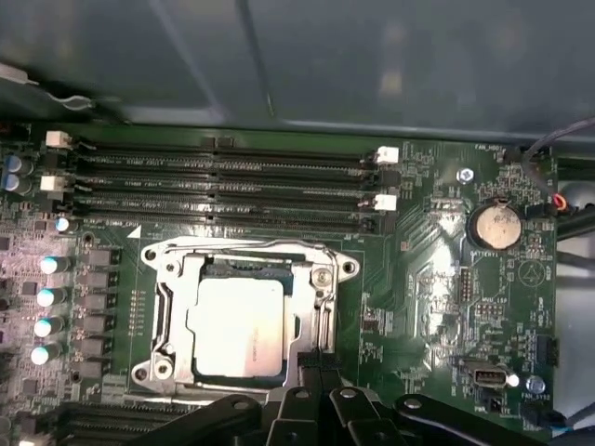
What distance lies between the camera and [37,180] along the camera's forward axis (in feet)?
0.60

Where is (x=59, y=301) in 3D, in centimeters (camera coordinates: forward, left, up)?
(17.4, 11.4, -3.5)

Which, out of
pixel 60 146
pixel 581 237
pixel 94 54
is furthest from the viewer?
pixel 581 237

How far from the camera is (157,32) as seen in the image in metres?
0.11

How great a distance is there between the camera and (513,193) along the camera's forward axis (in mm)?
175

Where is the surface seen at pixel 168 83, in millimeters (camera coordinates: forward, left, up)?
(142, 50, 56)

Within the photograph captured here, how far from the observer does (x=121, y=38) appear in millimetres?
112

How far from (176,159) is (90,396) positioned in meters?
0.12

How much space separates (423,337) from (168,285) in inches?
4.80

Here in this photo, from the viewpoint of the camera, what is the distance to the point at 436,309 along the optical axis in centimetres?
17.2

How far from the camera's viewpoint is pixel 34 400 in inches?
6.91

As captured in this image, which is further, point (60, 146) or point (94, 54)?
point (60, 146)

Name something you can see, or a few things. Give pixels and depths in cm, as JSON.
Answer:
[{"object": "cpu", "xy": [237, 325], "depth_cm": 16.6}, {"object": "green motherboard", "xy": [428, 280], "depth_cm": 17.3}]

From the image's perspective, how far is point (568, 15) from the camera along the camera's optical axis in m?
0.09

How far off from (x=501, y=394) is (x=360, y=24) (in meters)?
0.17

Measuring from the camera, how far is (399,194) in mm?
176

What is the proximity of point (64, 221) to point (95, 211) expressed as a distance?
14mm
